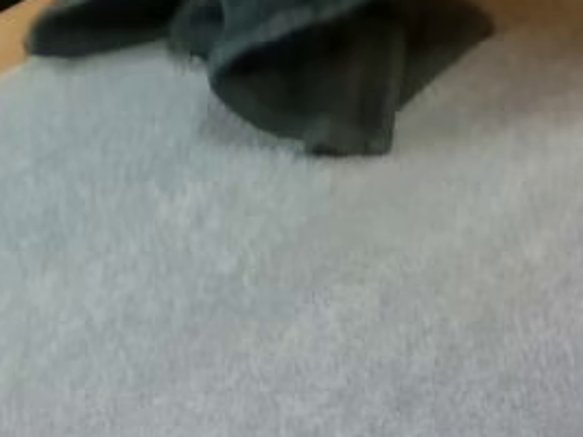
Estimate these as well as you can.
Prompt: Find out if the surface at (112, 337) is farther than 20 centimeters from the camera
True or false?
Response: true

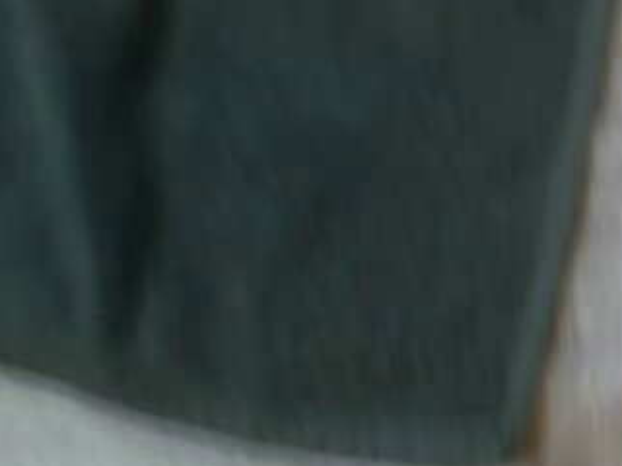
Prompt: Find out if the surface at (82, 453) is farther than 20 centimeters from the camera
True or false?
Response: true

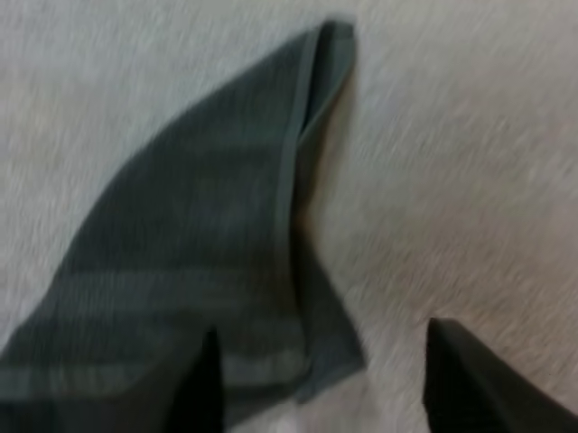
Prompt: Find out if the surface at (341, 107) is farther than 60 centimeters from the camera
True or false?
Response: false

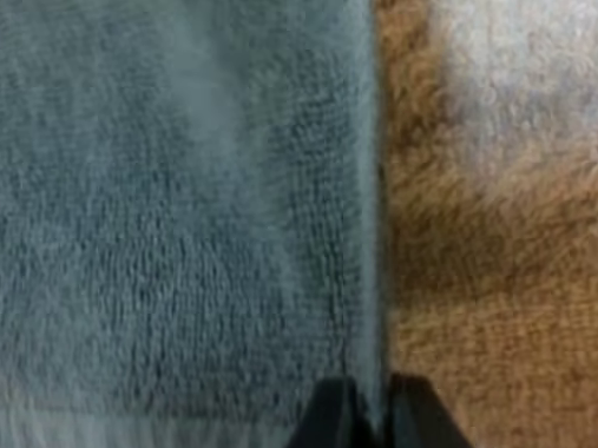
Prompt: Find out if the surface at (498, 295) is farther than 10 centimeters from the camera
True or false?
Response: true

